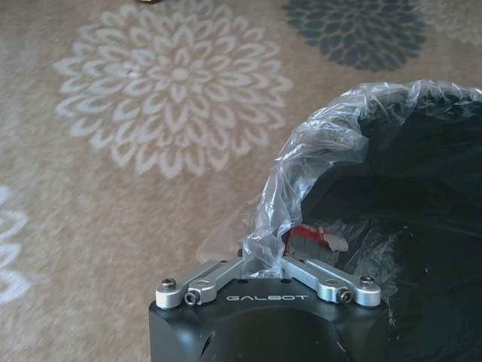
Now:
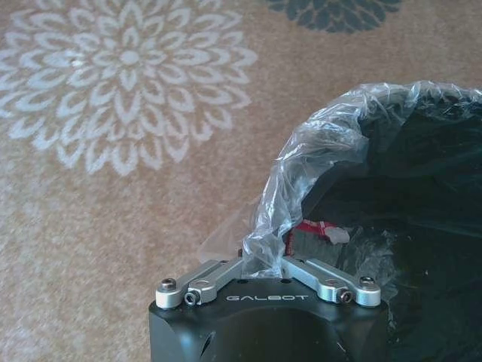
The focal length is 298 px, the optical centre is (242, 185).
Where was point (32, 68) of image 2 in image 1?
[94, 75]
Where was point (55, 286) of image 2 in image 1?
[101, 272]
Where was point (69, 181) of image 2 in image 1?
[120, 178]
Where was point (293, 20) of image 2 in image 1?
[325, 56]
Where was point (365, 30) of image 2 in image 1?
[388, 70]
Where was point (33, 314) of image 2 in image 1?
[80, 296]
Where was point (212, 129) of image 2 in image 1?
[250, 145]
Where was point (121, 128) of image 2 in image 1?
[169, 136]
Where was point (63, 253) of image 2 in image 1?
[111, 243]
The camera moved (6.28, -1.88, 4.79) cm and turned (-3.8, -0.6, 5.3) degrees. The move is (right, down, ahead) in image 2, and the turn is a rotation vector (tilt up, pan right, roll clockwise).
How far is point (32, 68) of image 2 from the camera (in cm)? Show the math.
Match in image 1: (94, 75)
Lens distortion: small
With the camera's turn undone = (94, 75) rotated by (3.8, 0.6, -5.3) degrees = (84, 67)
Shift in x = 84 - 32 = 52 px
Pixels from centre = 84 - 242 = -158 px
Depth = (focal length * move right - pixels from centre * move ahead) / shift = (298 * 6.28 - (-158) * 4.79) / 52 = (1871.44 - (-756.82)) / 52 = 2628.26 / 52 = 50.5 cm
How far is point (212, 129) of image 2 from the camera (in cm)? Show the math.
Match in image 1: (250, 145)
Lens distortion: small
With the camera's turn undone = (250, 145) rotated by (3.8, 0.6, -5.3) degrees = (249, 124)
Shift in x = 249 - 212 = 37 px
Pixels from centre = 249 - 242 = 7 px
Depth = (focal length * move right - pixels from centre * move ahead) / shift = (298 * 6.28 - 7 * 4.79) / 37 = (1871.44 - 33.53) / 37 = 1837.91 / 37 = 49.7 cm
